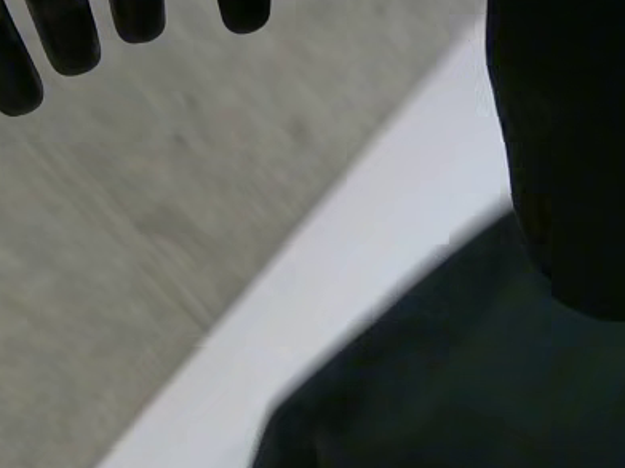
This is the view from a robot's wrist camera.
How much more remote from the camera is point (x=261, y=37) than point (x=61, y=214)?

approx. 13.3 cm

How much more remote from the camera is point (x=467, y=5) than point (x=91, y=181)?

approx. 30.0 cm

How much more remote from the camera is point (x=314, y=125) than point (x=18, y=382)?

approx. 19.1 cm

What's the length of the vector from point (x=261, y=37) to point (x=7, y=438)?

approx. 45.0 cm

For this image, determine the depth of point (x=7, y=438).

approx. 47.7 cm

